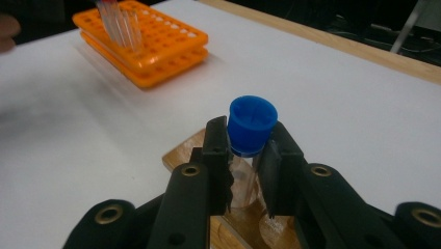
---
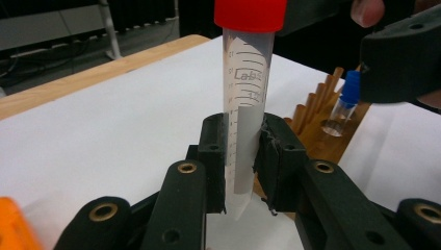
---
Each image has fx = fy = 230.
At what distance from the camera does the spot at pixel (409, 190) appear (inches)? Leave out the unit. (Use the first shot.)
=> 8.1
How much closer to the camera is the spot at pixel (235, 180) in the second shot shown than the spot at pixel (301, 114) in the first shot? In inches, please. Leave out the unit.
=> 7.2
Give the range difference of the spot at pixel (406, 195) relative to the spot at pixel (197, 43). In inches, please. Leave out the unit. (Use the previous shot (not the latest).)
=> -4.8
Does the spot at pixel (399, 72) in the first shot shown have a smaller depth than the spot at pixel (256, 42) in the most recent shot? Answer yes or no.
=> no
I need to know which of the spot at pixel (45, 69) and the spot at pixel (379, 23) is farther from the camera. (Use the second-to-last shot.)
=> spot at pixel (379, 23)
